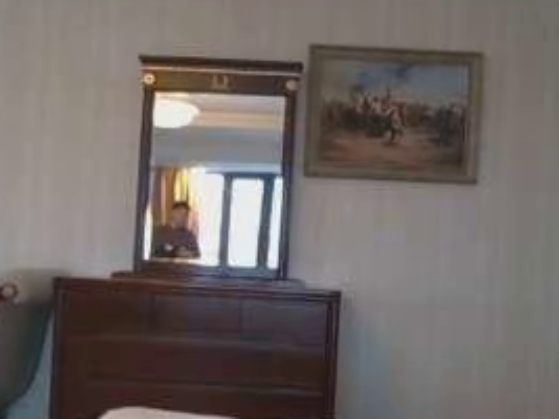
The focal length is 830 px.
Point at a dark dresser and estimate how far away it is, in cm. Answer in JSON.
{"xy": [237, 348], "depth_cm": 318.9}
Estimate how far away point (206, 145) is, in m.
3.624
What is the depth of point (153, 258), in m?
3.618
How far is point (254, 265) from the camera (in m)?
3.630
